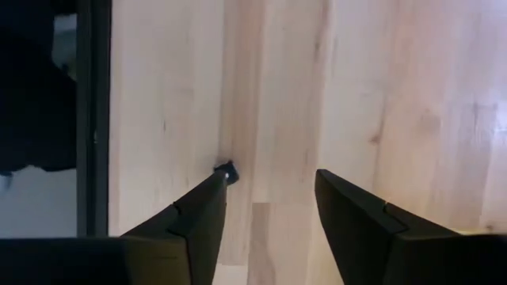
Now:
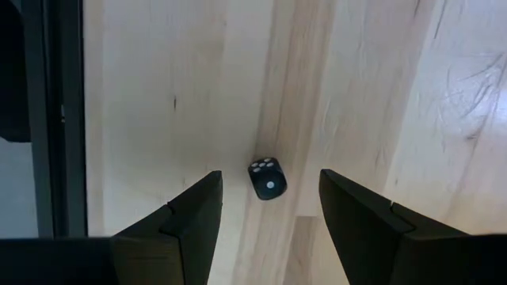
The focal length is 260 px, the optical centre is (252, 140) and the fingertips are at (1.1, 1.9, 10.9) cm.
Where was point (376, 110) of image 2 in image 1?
[300, 121]
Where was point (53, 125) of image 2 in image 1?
[89, 146]
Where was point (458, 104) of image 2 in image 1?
[359, 115]
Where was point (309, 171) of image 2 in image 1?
[258, 168]
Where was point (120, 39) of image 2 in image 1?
[131, 87]
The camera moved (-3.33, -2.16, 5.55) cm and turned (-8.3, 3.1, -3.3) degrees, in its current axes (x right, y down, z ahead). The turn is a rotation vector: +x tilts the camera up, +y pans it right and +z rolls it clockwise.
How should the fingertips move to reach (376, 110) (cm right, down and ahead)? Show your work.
Same point in image 1: (300, 121)
Lens distortion: small
Corrected for the turn = (300, 121) rotated by (8.3, -3.1, 3.3) degrees = (289, 85)
Disparity in x = 289 − 376 = -87 px
Pixels from centre = 289 − 252 = 37 px
Depth = (focal length × move right − pixels from centre × move ahead) ÷ disparity = (260 × (-3.33) − 37 × 5.55) ÷ (-87) = (-865.8 − 205.35) ÷ (-87) = -1071.15 ÷ (-87) = 12.3 cm
Right of the camera = (x − centre x) × depth ÷ focal length = (376 − 252) × 12.3 ÷ 260 = 5.9 cm
Down from the camera = (y − centre y) × depth ÷ focal length = (110 − 140) × 12.3 ÷ 260 = -1.4 cm
Offset = (right, down, depth) − fingertips = (5.9, -1.4, 12.3) − (1.1, 1.9, 10.9) = (4.8, -3.3, 1.4) cm
Is that point where the fingertips would close? no
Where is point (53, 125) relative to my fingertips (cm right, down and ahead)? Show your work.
Same point in image 1: (89, 146)
Lens distortion: small
Corrected for the turn = (89, 146) rotated by (8.3, -3.1, 3.3) degrees = (68, 97)
Disparity in y = 97 − 125 = -28 px
Pixels from centre = 97 − 140 = -43 px
Depth = (focal length × move down − pixels from centre × move ahead) ÷ disparity = (260 × (-2.16) − (-43) × 5.55) ÷ (-28) = (-561.6 − (-238.65)) ÷ (-28) = -322.95 ÷ (-28) = 11.5 cm
Right of the camera = (x − centre x) × depth ÷ focal length = (53 − 252) × 11.5 ÷ 260 = -8.8 cm
Down from the camera = (y − centre y) × depth ÷ focal length = (125 − 140) × 11.5 ÷ 260 = -0.7 cm
Offset = (right, down, depth) − fingertips = (-8.8, -0.7, 11.5) − (1.1, 1.9, 10.9) = (-9.9, -2.6, 0.6) cm
Is that point where the fingertips would close? no
